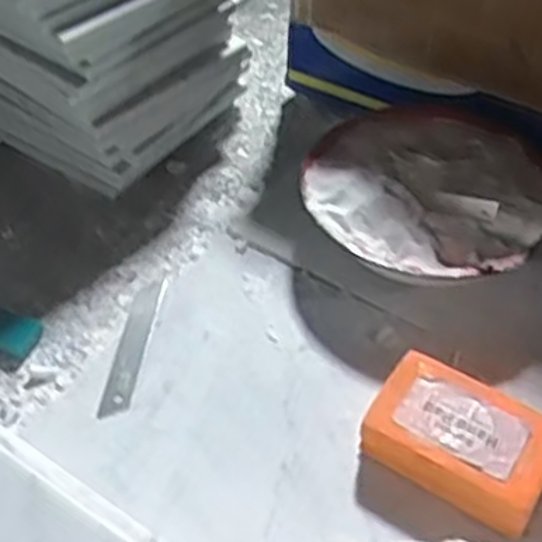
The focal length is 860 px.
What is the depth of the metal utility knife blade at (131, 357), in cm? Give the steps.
Opposite edges: (153, 282), (111, 416)
Actual span: about 8.8 cm
Span in the image = sqrt((153 - 111)^2 + (416 - 282)^2) = 140 px
Depth = focal length * actual span / span in the image = 860 * 8.8 / 140 = 54.1 cm
